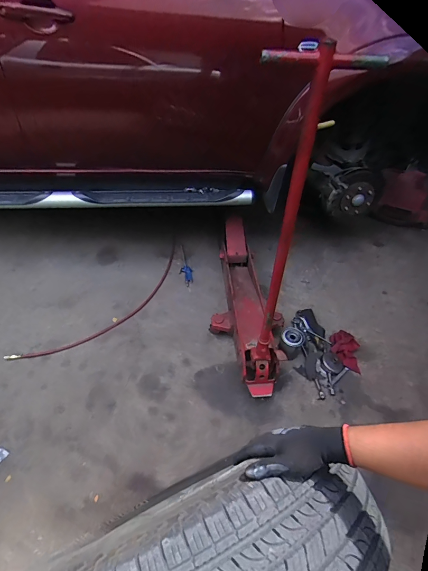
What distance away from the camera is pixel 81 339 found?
1.520 m

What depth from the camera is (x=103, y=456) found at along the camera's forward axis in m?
1.165

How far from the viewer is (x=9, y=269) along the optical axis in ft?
5.870

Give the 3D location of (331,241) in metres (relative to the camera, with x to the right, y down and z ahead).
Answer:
(0.681, -0.257, 1.893)

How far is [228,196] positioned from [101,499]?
49.30 inches

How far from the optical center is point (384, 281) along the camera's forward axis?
5.692 ft

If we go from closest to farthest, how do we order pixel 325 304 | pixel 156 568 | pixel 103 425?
pixel 156 568, pixel 103 425, pixel 325 304

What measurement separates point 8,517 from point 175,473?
53.7cm

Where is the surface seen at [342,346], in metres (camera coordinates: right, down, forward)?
(0.566, 0.267, 1.437)

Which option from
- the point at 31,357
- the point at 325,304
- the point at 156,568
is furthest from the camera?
the point at 325,304

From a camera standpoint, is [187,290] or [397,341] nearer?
[397,341]

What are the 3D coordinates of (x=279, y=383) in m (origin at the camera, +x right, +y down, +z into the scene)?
(0.274, 0.409, 1.355)

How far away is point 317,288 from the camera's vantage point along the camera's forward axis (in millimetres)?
1704

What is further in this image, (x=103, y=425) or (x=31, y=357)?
(x=31, y=357)

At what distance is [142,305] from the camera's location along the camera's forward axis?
165.0cm

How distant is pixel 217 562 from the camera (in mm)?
411

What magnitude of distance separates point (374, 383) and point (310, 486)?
101.8cm

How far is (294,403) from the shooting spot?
4.248 feet

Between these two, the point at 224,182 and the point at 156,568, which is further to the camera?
the point at 224,182

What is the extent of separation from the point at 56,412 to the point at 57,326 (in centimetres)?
43.6

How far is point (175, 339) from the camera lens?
1513 mm

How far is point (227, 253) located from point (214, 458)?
92.7cm

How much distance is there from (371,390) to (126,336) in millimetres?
1098
